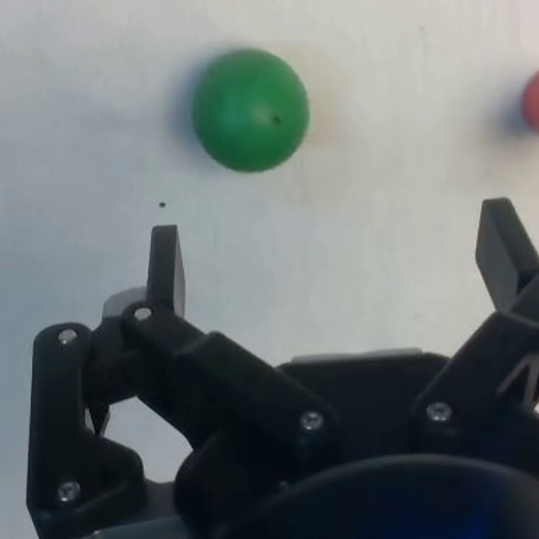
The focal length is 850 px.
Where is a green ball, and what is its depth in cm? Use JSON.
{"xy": [250, 109], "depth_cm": 30.0}
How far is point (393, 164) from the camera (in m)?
0.36
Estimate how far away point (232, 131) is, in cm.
30.5
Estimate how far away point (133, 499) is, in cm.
14.9
